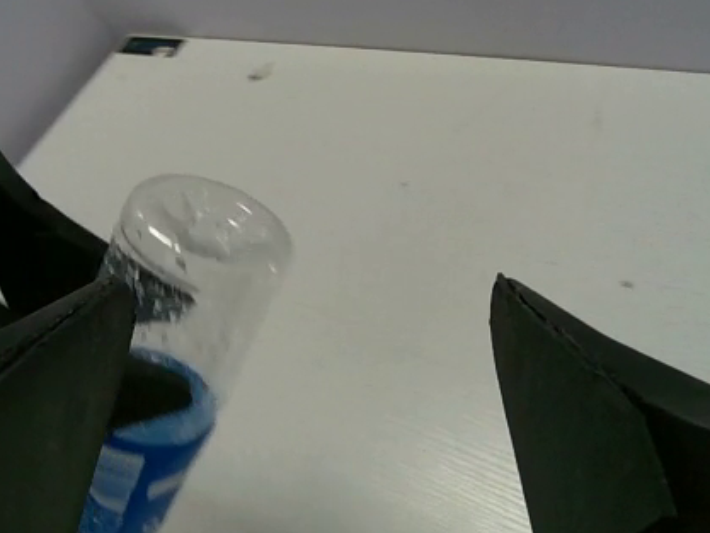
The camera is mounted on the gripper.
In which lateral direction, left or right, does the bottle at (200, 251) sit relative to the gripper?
left

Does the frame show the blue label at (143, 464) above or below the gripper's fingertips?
below

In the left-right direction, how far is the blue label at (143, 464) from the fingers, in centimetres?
7.1 left

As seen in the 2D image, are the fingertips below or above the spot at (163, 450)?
above

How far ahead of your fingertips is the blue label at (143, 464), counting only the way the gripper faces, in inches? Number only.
0.4

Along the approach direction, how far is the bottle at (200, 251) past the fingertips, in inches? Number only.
2.9

